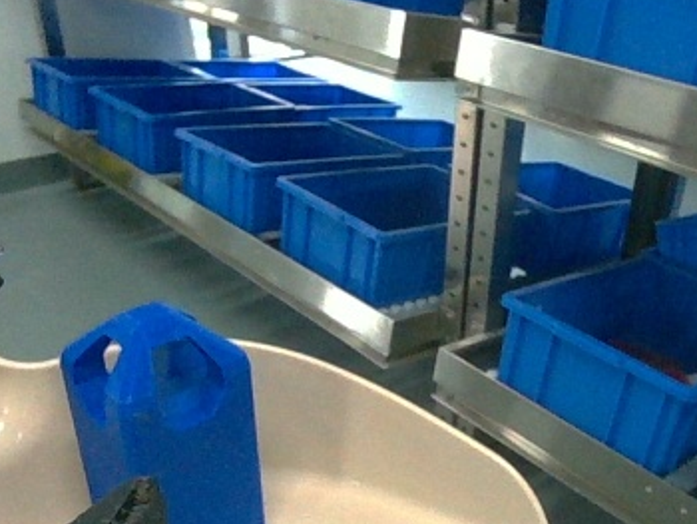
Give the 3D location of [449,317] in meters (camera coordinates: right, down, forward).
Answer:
(0.199, 0.111, 1.555)

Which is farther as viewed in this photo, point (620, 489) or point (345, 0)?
point (345, 0)

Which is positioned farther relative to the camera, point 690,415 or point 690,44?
point 690,415

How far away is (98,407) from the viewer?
0.263 metres

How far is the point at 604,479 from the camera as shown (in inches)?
45.52

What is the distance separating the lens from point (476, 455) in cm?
29.3

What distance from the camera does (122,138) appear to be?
2.360 metres

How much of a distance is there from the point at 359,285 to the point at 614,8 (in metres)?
0.760

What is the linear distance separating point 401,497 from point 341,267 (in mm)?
1333

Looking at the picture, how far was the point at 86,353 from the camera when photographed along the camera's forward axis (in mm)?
270

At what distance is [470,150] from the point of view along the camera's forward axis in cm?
136.5

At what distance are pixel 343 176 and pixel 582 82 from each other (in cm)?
88.0

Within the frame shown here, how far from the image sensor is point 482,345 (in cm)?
144.7

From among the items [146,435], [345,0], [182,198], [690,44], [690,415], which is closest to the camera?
[146,435]

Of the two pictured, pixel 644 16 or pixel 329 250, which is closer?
pixel 644 16

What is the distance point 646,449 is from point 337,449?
927mm

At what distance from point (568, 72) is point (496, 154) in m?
0.329

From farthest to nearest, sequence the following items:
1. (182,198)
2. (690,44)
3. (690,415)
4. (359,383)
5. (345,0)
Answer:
(182,198), (345,0), (690,415), (690,44), (359,383)

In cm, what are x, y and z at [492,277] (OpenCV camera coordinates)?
(26.8, 3.1, 146.3)

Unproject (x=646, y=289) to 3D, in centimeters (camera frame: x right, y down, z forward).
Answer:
(59.5, 5.5, 154.6)

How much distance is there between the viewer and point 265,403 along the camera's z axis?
31.8 centimetres

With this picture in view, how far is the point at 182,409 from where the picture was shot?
264mm

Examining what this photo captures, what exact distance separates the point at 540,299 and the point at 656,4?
524mm
